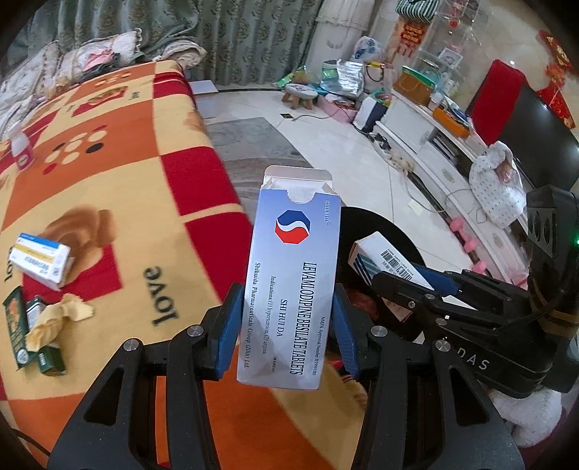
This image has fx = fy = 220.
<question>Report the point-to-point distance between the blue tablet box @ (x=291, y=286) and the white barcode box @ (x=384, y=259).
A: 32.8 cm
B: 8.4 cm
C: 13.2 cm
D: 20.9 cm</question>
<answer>B: 8.4 cm</answer>
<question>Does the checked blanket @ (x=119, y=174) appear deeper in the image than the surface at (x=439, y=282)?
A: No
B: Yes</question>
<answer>B: Yes</answer>
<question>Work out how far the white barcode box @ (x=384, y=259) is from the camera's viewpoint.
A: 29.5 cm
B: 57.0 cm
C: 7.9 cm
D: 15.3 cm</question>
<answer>D: 15.3 cm</answer>
